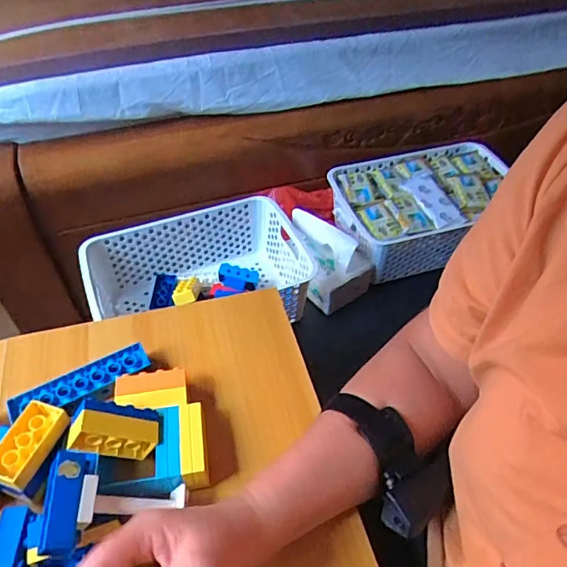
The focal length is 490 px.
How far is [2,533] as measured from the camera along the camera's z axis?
36.8 cm

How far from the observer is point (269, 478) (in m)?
0.361

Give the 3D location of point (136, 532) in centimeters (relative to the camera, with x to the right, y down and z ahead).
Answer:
(-8.9, 15.1, 29.9)

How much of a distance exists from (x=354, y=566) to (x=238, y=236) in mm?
569

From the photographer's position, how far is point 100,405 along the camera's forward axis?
0.398 metres

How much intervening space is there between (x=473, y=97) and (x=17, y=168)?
2.719ft

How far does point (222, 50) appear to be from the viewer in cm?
81.4

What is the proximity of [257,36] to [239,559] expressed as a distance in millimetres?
811

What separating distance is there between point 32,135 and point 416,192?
64.6 centimetres

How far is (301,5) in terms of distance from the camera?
92.2 cm

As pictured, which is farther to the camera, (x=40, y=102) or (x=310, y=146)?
(x=310, y=146)

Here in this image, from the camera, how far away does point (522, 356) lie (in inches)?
10.70

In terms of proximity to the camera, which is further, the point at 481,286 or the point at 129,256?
the point at 129,256

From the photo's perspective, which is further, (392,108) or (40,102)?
(392,108)

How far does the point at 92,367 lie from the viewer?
0.476 metres

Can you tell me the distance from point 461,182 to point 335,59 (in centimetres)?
31.0

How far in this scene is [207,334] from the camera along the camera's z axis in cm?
53.9

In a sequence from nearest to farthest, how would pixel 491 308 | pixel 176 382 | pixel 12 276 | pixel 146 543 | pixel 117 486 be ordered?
pixel 146 543 → pixel 491 308 → pixel 117 486 → pixel 176 382 → pixel 12 276

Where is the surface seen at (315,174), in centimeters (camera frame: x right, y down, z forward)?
(6.2, -20.9, 93.8)

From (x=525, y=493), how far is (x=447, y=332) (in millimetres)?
133

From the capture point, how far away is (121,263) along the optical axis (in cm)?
78.9

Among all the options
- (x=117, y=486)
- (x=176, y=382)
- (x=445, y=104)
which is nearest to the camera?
(x=117, y=486)

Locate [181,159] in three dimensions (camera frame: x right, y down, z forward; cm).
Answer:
(-17.5, -21.1, 83.8)
